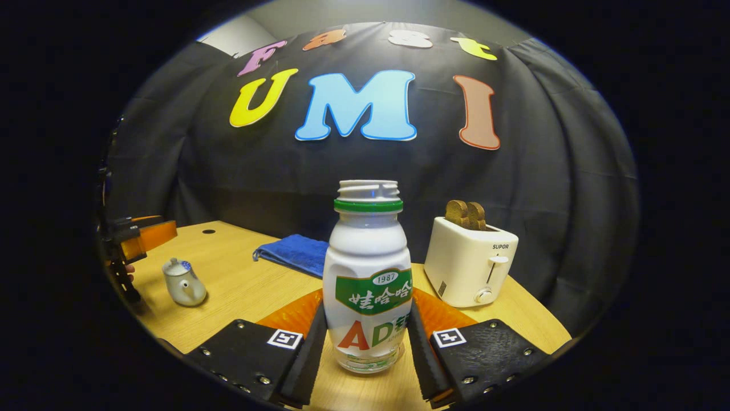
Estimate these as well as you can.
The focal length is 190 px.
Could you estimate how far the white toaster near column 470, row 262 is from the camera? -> 24.2 cm
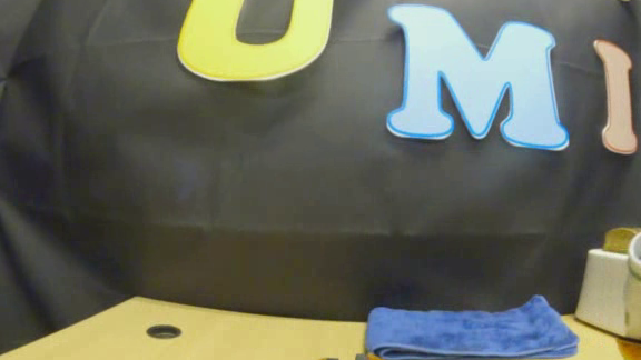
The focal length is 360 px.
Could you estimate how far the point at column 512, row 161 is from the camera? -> 60.9 cm
